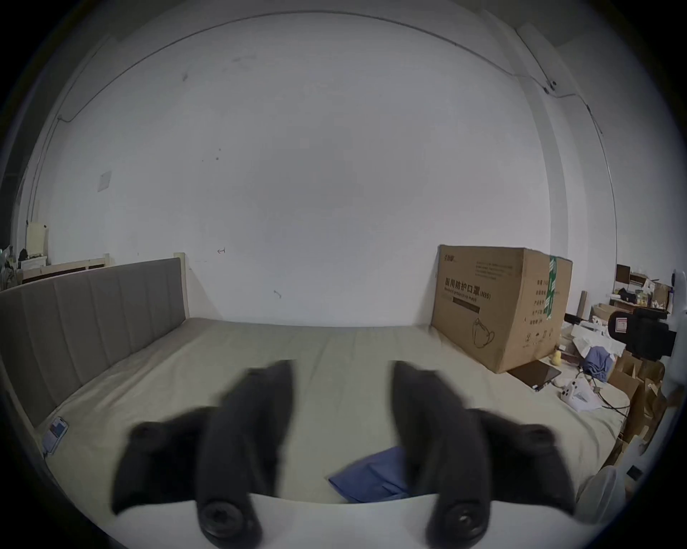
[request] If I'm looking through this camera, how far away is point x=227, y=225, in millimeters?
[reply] around 979 millimetres
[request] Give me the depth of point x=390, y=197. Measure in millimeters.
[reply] around 1060 millimetres
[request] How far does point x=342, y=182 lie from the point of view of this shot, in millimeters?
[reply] around 1020 millimetres
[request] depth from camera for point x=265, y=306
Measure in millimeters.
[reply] around 1063 millimetres
